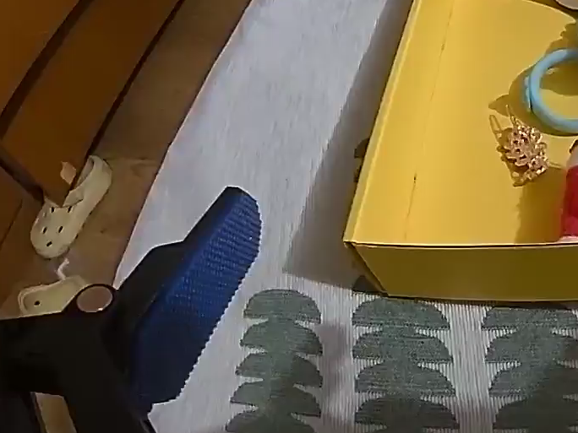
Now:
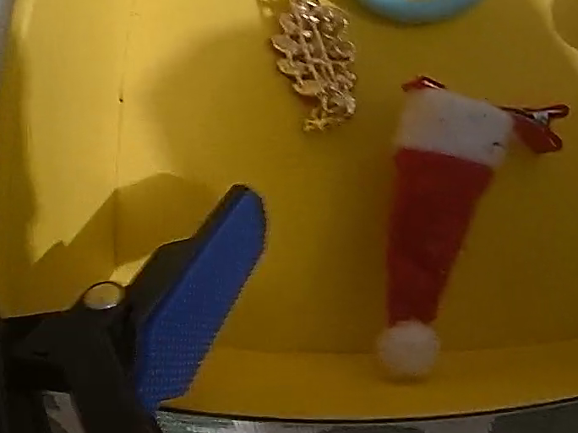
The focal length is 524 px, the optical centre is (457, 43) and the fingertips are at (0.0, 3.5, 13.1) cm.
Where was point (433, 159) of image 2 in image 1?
out of view
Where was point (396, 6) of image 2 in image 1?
[567, 125]
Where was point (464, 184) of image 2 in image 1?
out of view
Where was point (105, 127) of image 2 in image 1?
[406, 185]
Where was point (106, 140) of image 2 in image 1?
[404, 195]
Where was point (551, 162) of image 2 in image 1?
out of view
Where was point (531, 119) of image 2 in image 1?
out of view
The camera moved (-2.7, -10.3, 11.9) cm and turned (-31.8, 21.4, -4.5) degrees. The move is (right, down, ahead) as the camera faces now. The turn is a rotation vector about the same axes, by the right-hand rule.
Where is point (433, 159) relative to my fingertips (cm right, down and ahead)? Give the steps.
Match in image 1: out of view, so can't triangulate
Depth ≈ 11.7 cm
Right of the camera = (x - centre x) × depth / focal length = (433 - 457) × 11.7 / 524 = -0.5 cm
Down from the camera = (y - centre y) × depth / focal length = (159 - 43) × 11.7 / 524 = 2.6 cm
Offset = (right, down, depth) - fingertips = (-0.5, 2.6, 11.7) - (0.0, 3.5, 13.1) = (-0.5, -0.9, -1.4) cm
If I closed now, would that point be between the fingertips? maybe
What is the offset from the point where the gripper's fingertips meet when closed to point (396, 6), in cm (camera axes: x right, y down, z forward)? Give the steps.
Match in image 1: (567, 125)
Lens distortion: small
Without the rotation = (567, 125) rotated by (31.8, -21.4, 4.5) degrees = (370, -181)
Parallax in y = -181 - 6 = -187 px
Pixels from centre = -181 - 43 = -224 px
Depth = (focal length × move down - pixels from centre × move ahead) / parallax = (524 × (-10.3) - (-224) × 11.9) / (-187) = (-5397.2 - (-2665.6)) / (-187) = -2731.6 / (-187) = 14.6 cm
Right of the camera = (x - centre x) × depth / focal length = (396 - 457) × 14.6 / 524 = -1.7 cm
Down from the camera = (y - centre y) × depth / focal length = (6 - 43) × 14.6 / 524 = -1.0 cm
Offset = (right, down, depth) - fingertips = (-1.7, -1.0, 14.6) - (0.0, 3.5, 13.1) = (-1.7, -4.5, 1.5) cm
If I closed now, would that point be between the fingertips? no
